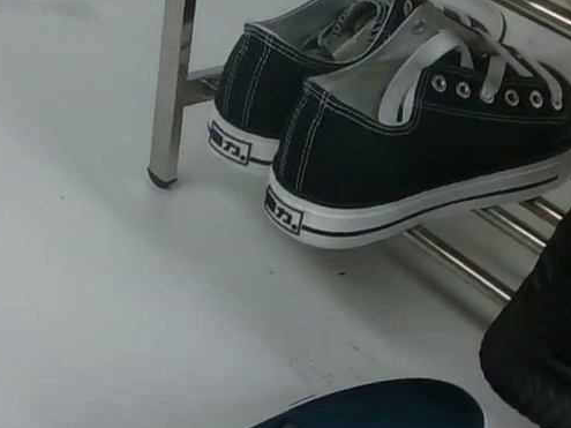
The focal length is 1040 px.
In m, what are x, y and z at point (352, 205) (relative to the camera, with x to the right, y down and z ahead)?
(0.034, -0.004, 0.540)

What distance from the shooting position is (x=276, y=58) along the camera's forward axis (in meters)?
0.56

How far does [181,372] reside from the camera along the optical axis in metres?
0.52

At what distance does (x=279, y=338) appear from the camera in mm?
556

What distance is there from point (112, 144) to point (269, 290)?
6.51 inches

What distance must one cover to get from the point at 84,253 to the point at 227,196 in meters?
0.11

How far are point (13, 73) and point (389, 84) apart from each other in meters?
0.31

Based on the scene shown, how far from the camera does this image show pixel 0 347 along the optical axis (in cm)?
51.0

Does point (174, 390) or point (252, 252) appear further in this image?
point (252, 252)

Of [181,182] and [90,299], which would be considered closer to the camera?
[90,299]

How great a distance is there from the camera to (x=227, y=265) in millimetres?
600

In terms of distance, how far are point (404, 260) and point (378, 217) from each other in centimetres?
10.4

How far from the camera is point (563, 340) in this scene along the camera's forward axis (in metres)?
0.45

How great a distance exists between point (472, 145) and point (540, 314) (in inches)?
4.38

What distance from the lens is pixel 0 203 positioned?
606 mm

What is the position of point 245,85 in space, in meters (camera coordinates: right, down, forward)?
(-0.022, -0.071, 0.579)

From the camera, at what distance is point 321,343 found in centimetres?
56.2

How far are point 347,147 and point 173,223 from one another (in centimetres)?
14.1

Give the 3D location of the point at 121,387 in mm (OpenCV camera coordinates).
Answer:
(-79, 84, 504)

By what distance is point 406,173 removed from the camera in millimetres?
534
